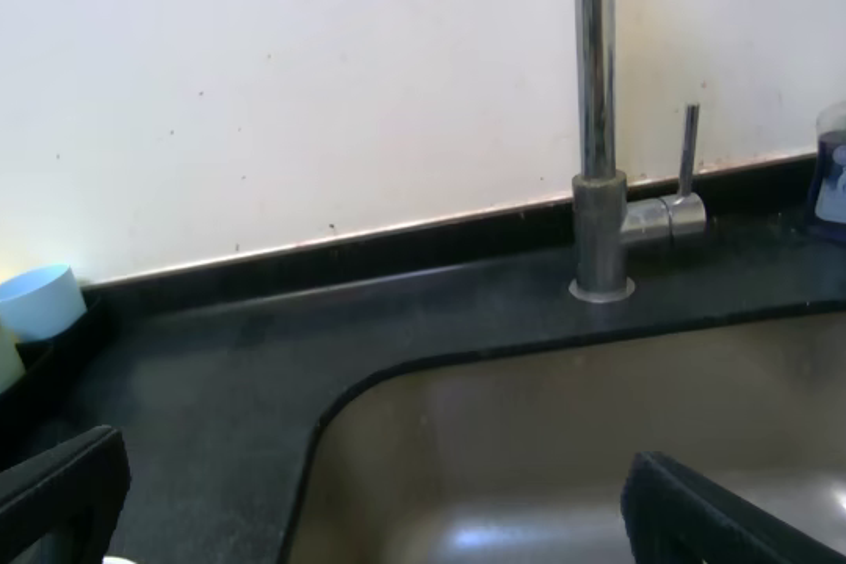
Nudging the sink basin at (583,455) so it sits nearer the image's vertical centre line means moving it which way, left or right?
left

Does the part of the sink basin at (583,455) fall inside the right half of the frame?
yes

